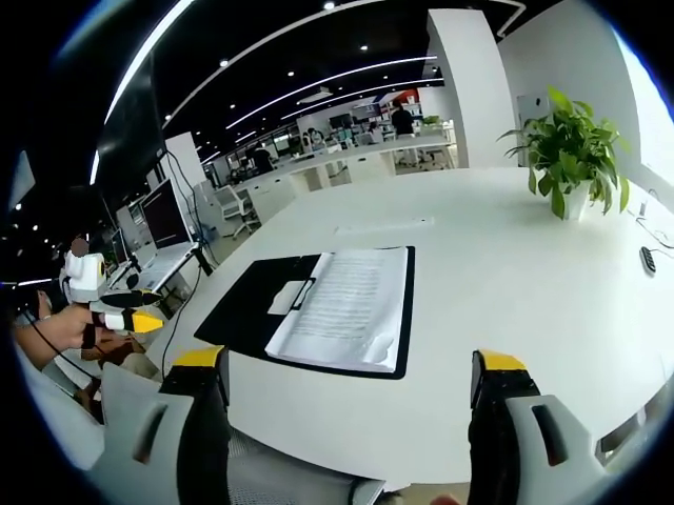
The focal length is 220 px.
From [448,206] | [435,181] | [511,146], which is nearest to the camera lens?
[448,206]

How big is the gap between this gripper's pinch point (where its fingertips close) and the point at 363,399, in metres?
0.168

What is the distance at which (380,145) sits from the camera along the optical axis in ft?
8.954

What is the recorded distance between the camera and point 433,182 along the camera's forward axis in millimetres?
879

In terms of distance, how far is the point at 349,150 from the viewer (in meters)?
3.061

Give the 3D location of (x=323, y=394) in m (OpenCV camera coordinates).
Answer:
(-0.030, 0.187, 0.262)

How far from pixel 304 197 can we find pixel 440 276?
0.994 meters

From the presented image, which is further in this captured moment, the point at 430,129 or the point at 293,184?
the point at 430,129

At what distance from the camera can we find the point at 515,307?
0.904 ft

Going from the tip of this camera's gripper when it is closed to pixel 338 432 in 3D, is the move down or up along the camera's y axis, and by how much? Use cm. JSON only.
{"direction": "down", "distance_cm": 15.2}

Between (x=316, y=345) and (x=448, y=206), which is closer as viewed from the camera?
(x=316, y=345)

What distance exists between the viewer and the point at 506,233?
0.441 metres

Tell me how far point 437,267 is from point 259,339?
0.376 m

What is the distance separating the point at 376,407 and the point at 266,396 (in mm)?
165

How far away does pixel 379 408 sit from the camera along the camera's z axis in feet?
0.740

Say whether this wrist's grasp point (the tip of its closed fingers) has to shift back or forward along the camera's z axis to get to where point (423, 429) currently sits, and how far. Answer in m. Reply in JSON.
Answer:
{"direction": "forward", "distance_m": 0.060}

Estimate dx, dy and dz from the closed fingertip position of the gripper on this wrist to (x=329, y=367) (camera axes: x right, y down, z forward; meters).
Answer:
(-0.029, 0.100, 0.172)

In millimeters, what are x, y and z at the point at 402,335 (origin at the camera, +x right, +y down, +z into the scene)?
(85, 117, 312)

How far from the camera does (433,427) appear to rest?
184mm

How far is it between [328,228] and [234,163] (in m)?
5.483

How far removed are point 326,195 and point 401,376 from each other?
0.998 m

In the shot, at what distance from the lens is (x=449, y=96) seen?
2142 mm

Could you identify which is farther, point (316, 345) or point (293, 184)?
point (293, 184)

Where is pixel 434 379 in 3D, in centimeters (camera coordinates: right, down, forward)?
(11.3, 15.6, 23.8)

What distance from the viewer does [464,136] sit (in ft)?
6.997

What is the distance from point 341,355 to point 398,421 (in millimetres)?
128

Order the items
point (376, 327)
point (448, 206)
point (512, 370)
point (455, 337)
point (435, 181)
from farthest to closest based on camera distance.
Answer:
point (435, 181) → point (448, 206) → point (376, 327) → point (455, 337) → point (512, 370)
